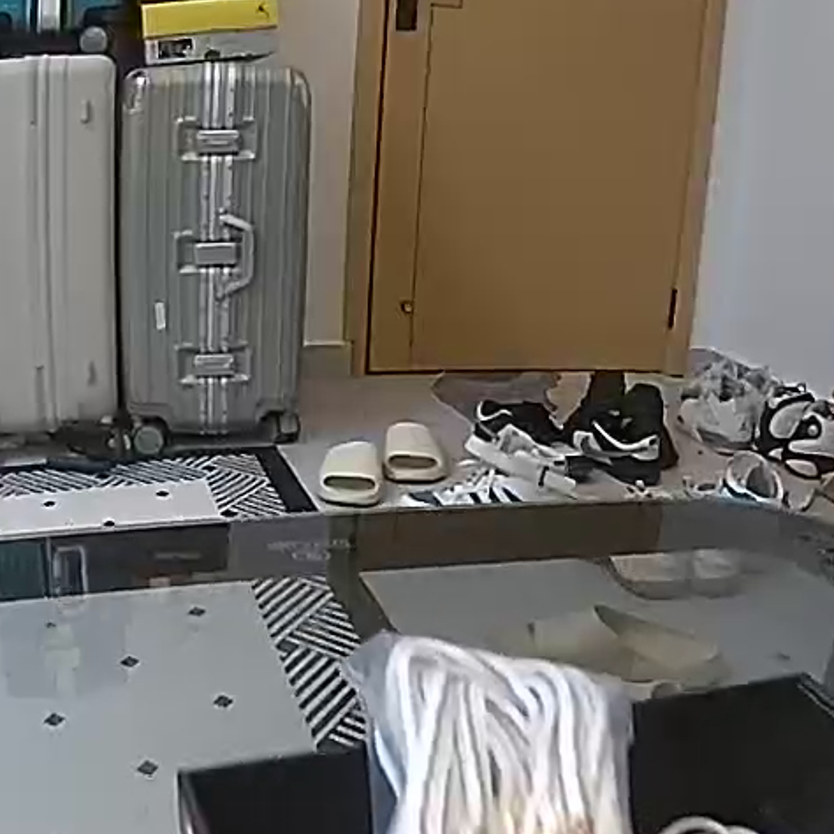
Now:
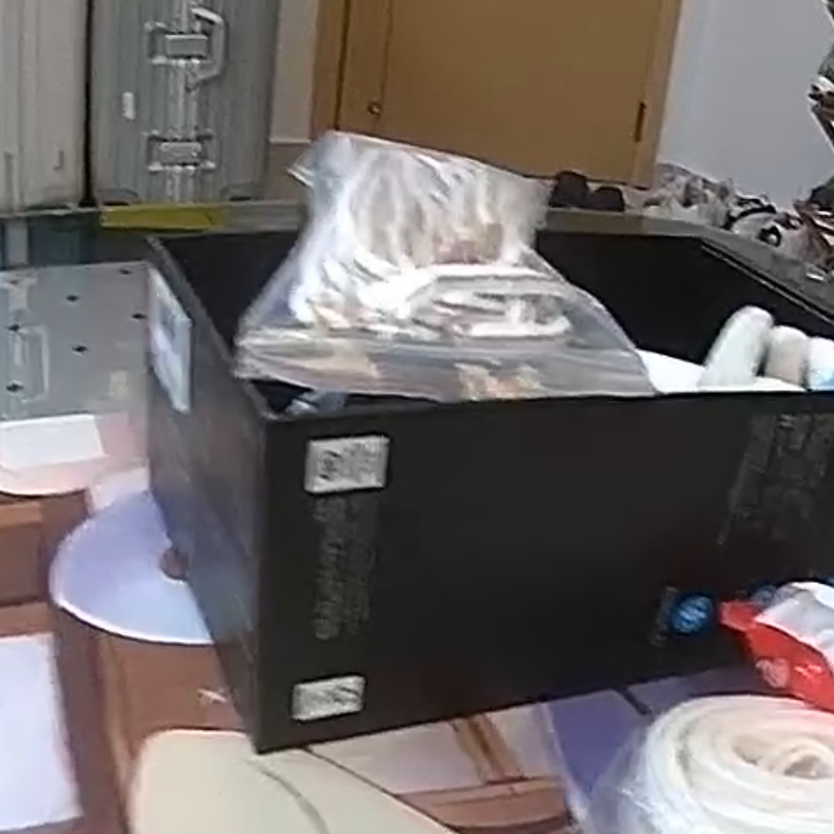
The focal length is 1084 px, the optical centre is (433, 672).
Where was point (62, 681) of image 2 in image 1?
out of view
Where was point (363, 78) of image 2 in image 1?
[394, 276]
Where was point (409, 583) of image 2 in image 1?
out of view
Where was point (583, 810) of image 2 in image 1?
out of view
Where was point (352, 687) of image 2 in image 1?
out of view
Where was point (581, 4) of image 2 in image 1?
[608, 189]
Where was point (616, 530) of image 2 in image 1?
out of view
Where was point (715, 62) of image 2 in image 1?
[744, 242]
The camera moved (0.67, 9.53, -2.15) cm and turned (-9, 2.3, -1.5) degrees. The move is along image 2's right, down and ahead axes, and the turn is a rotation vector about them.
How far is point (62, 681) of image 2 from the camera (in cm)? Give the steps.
Same point in image 1: out of view, so can't triangulate
Depth ≈ 22.9 cm
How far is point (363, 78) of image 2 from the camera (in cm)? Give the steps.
Same point in image 1: (394, 276)
Lens distortion: too large to triangulate
Depth ≈ 230.8 cm
